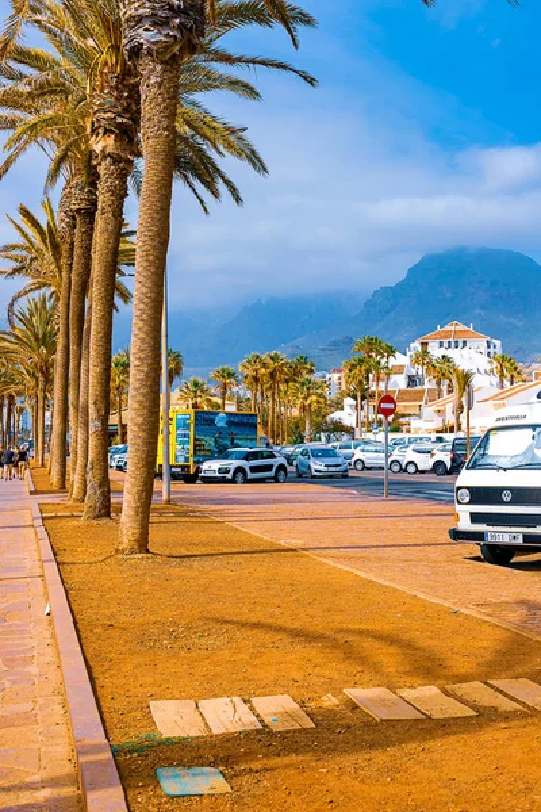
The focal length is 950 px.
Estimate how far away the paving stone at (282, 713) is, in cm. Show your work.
Opposite edges: (250, 699), (314, 728)
Physical size ~ 41.7 cm
Size in the image = sqrt((314 - 250)**2 + (728 - 699)**2) = 70 px
Depth = focal length * physical size / size in the image = 950 * 41.7 / 70 = 565.9 cm
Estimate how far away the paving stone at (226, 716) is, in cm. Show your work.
Opposite edges: (198, 702), (261, 728)
Physical size ~ 41.0 cm
Size in the image = sqrt((261 - 198)**2 + (728 - 702)**2) = 68 px
Depth = focal length * physical size / size in the image = 950 * 41.0 / 68 = 572.8 cm
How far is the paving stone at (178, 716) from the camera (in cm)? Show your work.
Opposite edges: (152, 718), (202, 718)
Physical size ~ 29.6 cm
Size in the image = 202 - 152 = 50 px
Depth = focal length * physical size / size in the image = 950 * 29.6 / 50 = 562.4 cm
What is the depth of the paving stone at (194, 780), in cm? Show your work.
Opposite edges: (158, 782), (227, 782)
Physical size ~ 33.1 cm
Size in the image = 227 - 158 = 69 px
Depth = focal length * physical size / size in the image = 950 * 33.1 / 69 = 455.7 cm
